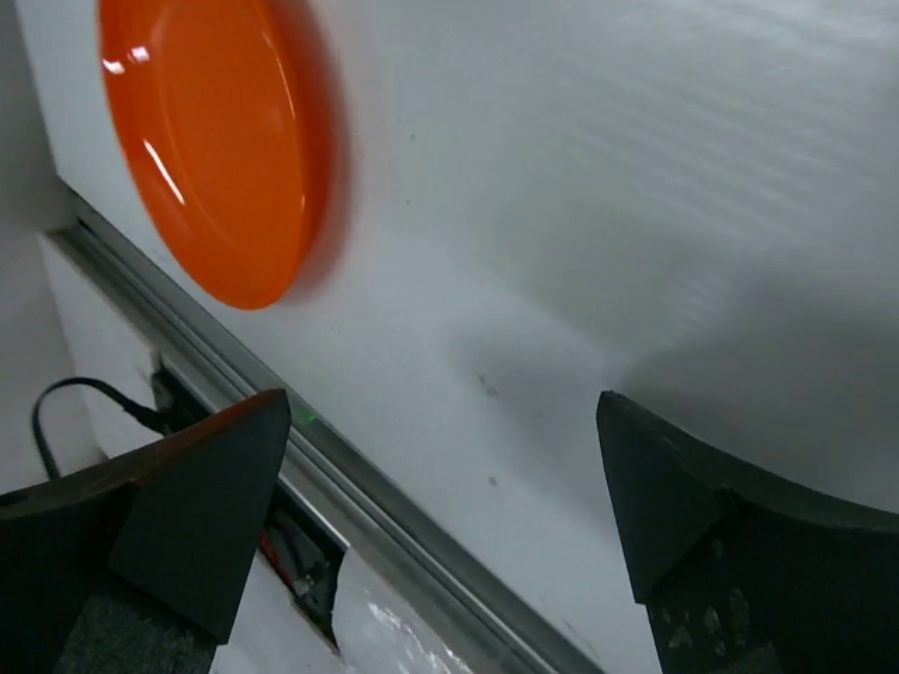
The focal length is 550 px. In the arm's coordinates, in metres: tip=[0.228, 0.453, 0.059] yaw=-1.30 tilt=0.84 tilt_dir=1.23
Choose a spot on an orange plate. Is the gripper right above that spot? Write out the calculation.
Orange plate: at (217, 83)
Spot straight below the gripper: (521, 358)
Error right in the image ≈ -0.148 m
Error up in the image ≈ 0.080 m
Image right, in the arm's axes = (cos(yaw), sin(yaw)) = (cos(-1.30), sin(-1.30)) = (0.267, -0.964)
Image up, in the arm's axes = (-sin(yaw), cos(yaw)) = (0.964, 0.267)
Move = error right × image right + error up × image up = -0.148 × (0.267, -0.964) + 0.080 × (0.964, 0.267) = (0.038, 0.164) m
New position = tip + move = (0.228, 0.453) + (0.038, 0.164) = (0.266, 0.617) m
Distance to move = √(0.038² + 0.164²) = 0.168 m
Lined up (within 0.02 m)? 0.168 ≥ 0.02, so no
